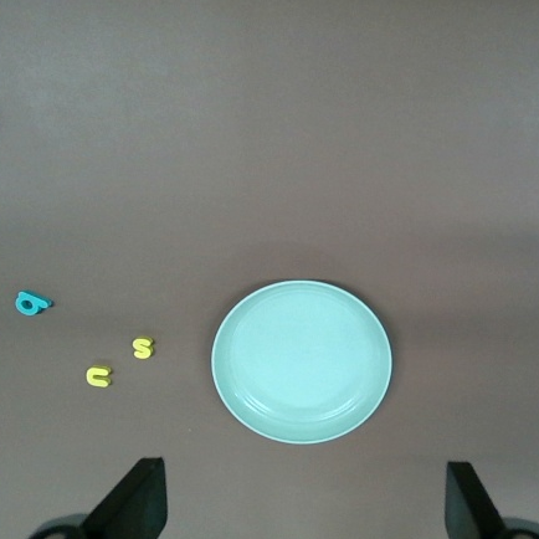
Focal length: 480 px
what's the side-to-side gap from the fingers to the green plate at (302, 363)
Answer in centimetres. 3.1 cm left, approximately.
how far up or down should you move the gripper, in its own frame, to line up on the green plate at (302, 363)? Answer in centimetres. It's 6.1 cm down.
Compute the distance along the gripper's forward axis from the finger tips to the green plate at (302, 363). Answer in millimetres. Roughly 386 mm ahead of the tips.
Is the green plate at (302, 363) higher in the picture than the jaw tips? Yes.
